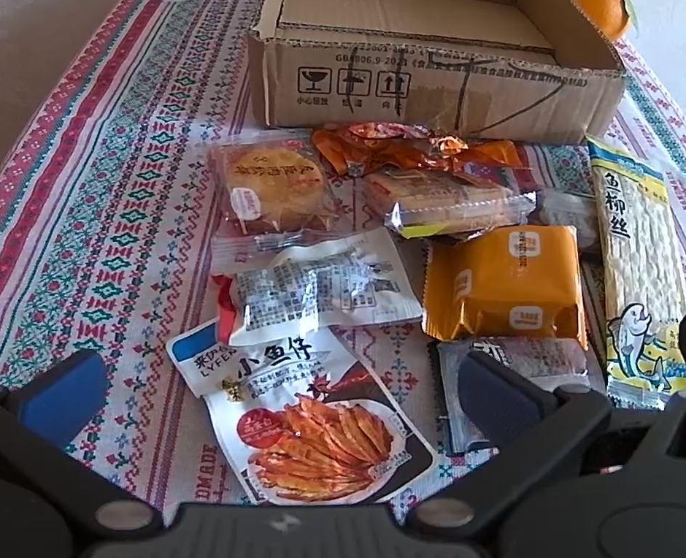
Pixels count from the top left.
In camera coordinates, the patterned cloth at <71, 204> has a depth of thirty centimetres.
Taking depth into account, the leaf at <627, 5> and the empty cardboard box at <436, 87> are thirty-one centimetres apart.
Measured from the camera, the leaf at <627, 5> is forty-five centimetres away.
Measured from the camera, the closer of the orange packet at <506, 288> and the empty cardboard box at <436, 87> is the orange packet.
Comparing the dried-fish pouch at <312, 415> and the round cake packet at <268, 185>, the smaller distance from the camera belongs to the dried-fish pouch.
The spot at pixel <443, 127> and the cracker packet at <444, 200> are twelve centimetres apart.
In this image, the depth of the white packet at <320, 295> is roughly twenty-six centimetres.
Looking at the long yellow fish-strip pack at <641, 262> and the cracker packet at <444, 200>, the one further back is the long yellow fish-strip pack.
